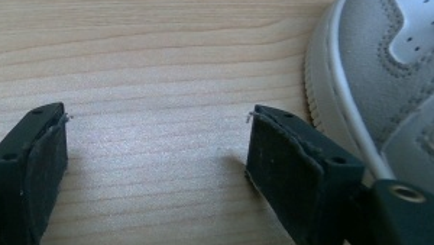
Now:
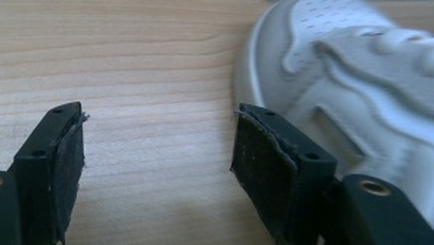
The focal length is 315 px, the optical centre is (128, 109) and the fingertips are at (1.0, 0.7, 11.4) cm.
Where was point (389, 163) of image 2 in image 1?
out of view
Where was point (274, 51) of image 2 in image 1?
[371, 36]
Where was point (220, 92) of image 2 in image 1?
[287, 89]
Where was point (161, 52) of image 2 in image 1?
[211, 43]
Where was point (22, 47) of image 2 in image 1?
[50, 41]
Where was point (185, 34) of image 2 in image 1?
[240, 19]
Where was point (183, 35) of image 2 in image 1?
[237, 21]
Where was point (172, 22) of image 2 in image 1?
[224, 6]
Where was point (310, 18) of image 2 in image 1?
out of view
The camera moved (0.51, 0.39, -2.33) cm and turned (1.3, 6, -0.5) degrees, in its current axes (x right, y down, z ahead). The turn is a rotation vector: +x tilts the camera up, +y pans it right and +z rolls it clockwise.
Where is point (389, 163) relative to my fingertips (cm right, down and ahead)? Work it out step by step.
Same point in image 1: out of view, so can't triangulate
Depth by eye ≈ 7.8 cm
Right of the camera = (x − centre x) × depth / focal length = (389 − 128) × 7.8 / 315 = 6.5 cm
Down from the camera = (y − centre y) × depth / focal length = (163 − 109) × 7.8 / 315 = 1.3 cm
From the fingertips = (right, down, depth) − fingertips = (6.5, 1.3, 7.8) − (1.0, 0.7, 11.4) = (5.5, 0.6, -3.6) cm
If I closed now, would that point be between the fingertips? no
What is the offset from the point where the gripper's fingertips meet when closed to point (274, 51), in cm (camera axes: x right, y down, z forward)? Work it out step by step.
Same point in image 1: (371, 36)
Lens distortion: small
With the camera's turn undone = (371, 36) rotated by (-1.3, -6, 0.5) degrees = (322, 50)
Parallax in x = 322 − 274 = 48 px
Pixels from centre = 322 − 128 = 194 px
Depth = (focal length × move right − pixels from centre × move ahead) / parallax = (315 × 0.51 − 194 × (-2.33)) / 48 = (160.65 − (-452.02)) / 48 = 612.67 / 48 = 12.8 cm
Right of the camera = (x − centre x) × depth / focal length = (274 − 128) × 12.8 / 315 = 5.9 cm
Down from the camera = (y − centre y) × depth / focal length = (51 − 109) × 12.8 / 315 = -2.4 cm
From the fingertips = (right, down, depth) − fingertips = (5.9, -2.4, 12.8) − (1.0, 0.7, 11.4) = (4.9, -3.1, 1.4) cm
If I closed now, would that point be between the fingertips? no
